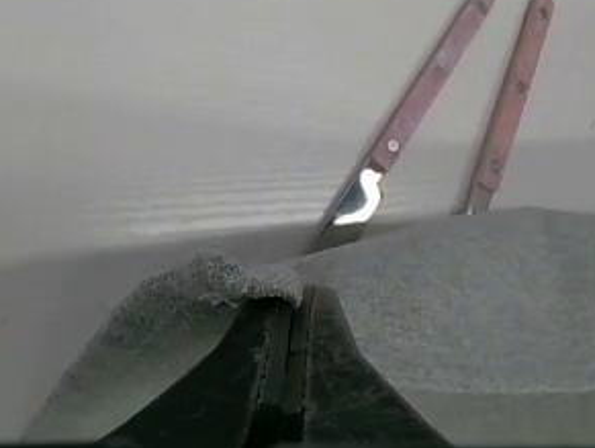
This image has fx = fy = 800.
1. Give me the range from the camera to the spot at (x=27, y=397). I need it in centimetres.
30.7
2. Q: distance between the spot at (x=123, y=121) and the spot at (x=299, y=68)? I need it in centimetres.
8.5
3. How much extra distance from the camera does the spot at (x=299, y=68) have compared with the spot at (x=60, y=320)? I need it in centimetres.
5.0
